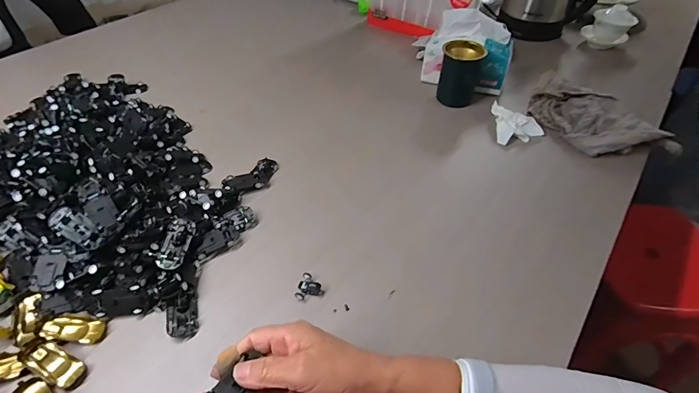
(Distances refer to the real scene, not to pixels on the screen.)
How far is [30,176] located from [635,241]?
1.140 meters

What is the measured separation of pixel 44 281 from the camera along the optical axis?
1.422 feet

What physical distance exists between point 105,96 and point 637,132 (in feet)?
3.004

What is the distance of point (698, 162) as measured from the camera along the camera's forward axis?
0.908 metres

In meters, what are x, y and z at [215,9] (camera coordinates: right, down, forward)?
(-0.412, -0.573, 1.150)

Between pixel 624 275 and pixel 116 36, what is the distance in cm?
146.9

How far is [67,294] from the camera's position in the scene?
43.3 centimetres

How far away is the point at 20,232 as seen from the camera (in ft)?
1.530

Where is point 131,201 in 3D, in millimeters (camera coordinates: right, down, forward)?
(-283, 7, 487)

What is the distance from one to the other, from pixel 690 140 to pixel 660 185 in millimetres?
144

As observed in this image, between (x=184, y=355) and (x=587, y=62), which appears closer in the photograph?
(x=184, y=355)

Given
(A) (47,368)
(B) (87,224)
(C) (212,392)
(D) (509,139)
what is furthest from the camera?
(D) (509,139)

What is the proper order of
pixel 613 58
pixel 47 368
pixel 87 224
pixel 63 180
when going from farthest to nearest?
pixel 613 58, pixel 63 180, pixel 87 224, pixel 47 368

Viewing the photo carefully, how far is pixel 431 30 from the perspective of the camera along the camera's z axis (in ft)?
2.857

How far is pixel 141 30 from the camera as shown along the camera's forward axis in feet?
3.533

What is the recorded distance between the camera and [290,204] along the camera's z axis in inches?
21.99

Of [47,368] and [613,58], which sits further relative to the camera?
[613,58]

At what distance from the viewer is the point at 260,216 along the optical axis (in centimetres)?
52.9

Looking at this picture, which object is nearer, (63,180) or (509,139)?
(63,180)

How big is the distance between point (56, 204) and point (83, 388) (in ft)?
0.732

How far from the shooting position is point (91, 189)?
1.503ft

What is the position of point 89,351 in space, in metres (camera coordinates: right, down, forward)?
(-0.279, 0.166, 0.401)

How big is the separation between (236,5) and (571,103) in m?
0.989
